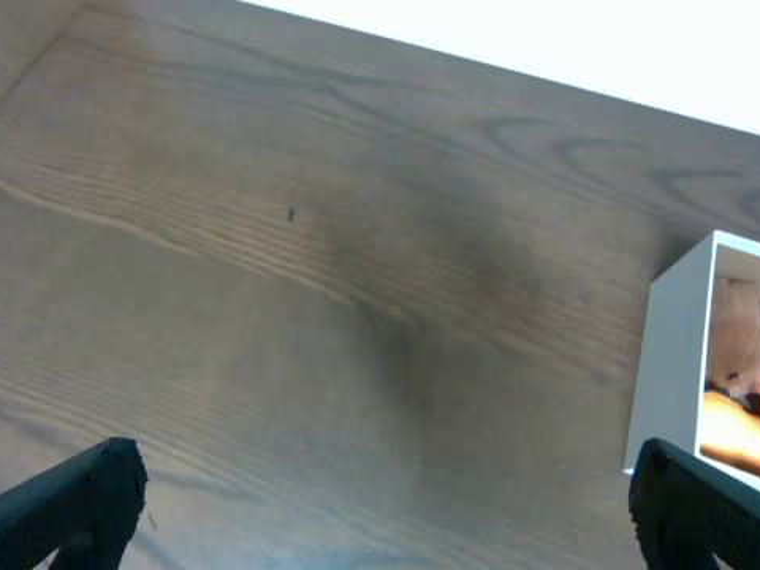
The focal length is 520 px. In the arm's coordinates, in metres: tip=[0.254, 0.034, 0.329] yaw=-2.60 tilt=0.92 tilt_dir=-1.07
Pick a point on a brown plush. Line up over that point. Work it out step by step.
Brown plush: pixel (746, 322)
Spot straight below the gripper: (351, 521)
Gap right in the picture ≈ 0.295 m
Gap up in the picture ≈ 0.136 m
Picture right, in the arm's axes = (cos(yaw), sin(yaw)) = (cos(-2.60), sin(-2.60)) = (-0.857, -0.516)
Picture up, in the arm's axes = (-sin(yaw), cos(yaw)) = (0.516, -0.857)
Move = gap right × picture right + gap up × picture up = 0.295 × (-0.857, -0.516) + 0.136 × (0.516, -0.857) = (-0.183, -0.269) m
Target = tip + move = (0.254, 0.034) + (-0.183, -0.269) = (0.071, -0.235) m
Length of the move = √((-0.183)² + (-0.269)²) = 0.325 m
Lined up to begin with (within 0.02 m)? 0.325 ≥ 0.02, so no
